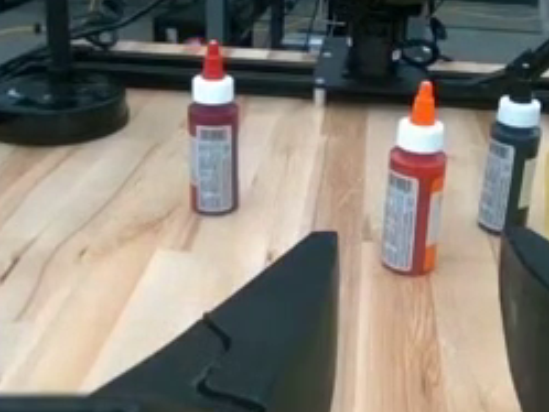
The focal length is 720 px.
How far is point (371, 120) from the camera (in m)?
0.710
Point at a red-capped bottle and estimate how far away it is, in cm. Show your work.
Pixel: (214, 113)
Endpoints: (213, 40), (213, 214)
Apparent span = 214 - 40 = 174 px
Actual span ≈ 12.2 cm
Depth = focal length × actual span / apparent span = 720 × 12.2 / 174 = 50.5 cm
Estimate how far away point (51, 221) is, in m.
0.483
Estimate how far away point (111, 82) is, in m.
0.675
